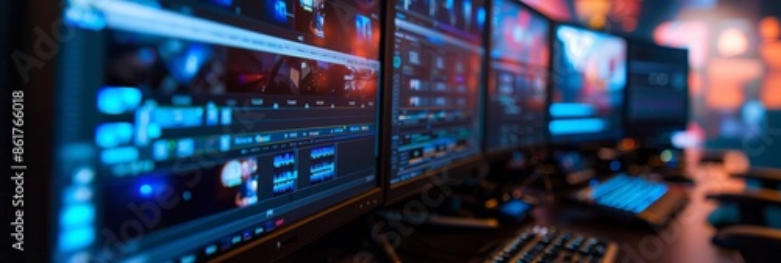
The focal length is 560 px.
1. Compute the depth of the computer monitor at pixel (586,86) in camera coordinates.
Approximately 190.5 centimeters
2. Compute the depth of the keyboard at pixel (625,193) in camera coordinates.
Approximately 157.9 centimeters
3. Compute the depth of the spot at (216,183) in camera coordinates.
Approximately 75.3 centimeters
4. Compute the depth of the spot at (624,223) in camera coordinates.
Approximately 137.5 centimeters
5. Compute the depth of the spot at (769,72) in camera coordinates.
Approximately 281.4 centimeters
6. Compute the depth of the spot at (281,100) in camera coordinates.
Approximately 82.9 centimeters
